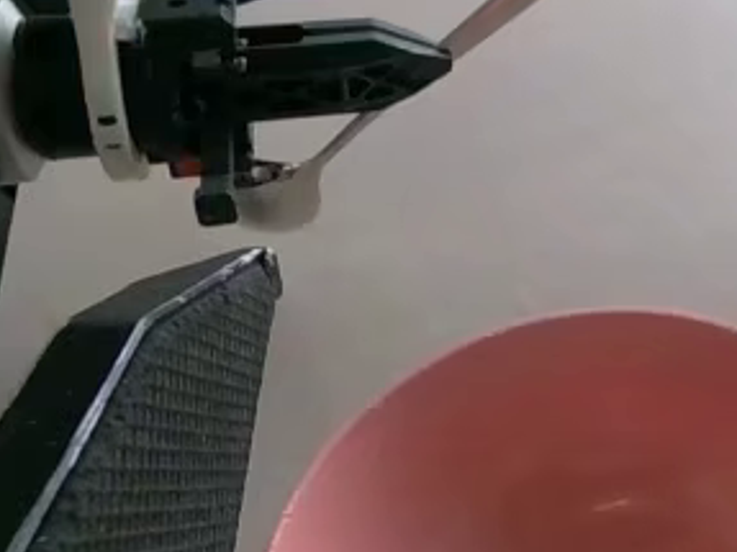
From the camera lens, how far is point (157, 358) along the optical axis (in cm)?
7.8

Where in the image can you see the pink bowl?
(589, 458)

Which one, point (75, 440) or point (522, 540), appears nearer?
point (75, 440)

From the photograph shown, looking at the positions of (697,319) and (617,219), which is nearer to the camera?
(697,319)

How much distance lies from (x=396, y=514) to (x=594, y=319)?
65mm

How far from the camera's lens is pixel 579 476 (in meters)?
0.25

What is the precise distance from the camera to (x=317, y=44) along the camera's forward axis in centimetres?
31.1

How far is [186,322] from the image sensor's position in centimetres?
8.2

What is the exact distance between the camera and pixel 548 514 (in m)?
0.25

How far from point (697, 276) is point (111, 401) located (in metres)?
0.29

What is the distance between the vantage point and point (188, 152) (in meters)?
0.32

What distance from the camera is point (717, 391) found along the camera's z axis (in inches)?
9.29

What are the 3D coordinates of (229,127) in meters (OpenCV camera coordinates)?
(-0.041, -0.045, 0.320)

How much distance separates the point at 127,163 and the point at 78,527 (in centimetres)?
26.8

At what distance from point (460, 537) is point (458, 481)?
0.043 feet

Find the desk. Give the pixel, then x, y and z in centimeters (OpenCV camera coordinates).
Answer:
(625, 142), at (10.3, -5.3, 40.6)

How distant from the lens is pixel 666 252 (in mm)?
347

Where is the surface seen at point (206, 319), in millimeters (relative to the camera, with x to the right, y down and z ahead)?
(-13, 4, 87)
